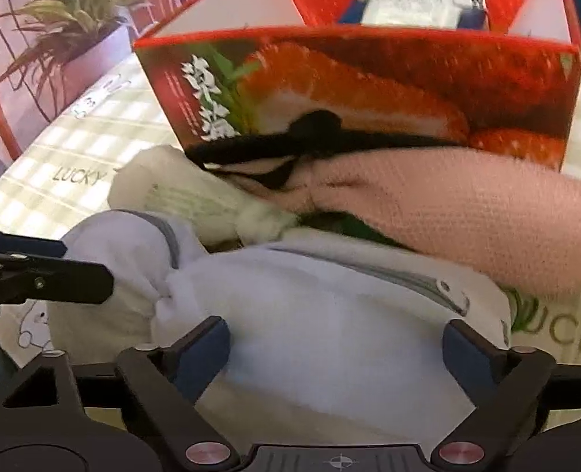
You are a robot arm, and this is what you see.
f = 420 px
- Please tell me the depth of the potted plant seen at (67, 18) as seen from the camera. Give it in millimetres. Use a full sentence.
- The distance between the lens and the potted plant seen at (67, 18) is 535 millimetres.
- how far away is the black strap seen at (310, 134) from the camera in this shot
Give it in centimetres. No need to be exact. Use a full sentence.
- The black strap seen at (310, 134) sits 25 centimetres from the camera.
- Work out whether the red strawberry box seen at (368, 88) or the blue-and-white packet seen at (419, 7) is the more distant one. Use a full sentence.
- Between the blue-and-white packet seen at (419, 7) and the red strawberry box seen at (368, 88), the one that lies farther from the camera is the blue-and-white packet.
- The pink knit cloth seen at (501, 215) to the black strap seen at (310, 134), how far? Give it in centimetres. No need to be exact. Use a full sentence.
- From the pink knit cloth seen at (501, 215) to the black strap seen at (310, 134) it is 12 centimetres.
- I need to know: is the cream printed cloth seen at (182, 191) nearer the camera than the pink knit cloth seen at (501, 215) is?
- No.
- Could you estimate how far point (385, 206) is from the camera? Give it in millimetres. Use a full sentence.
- The distance from the camera to point (385, 206) is 209 millimetres.
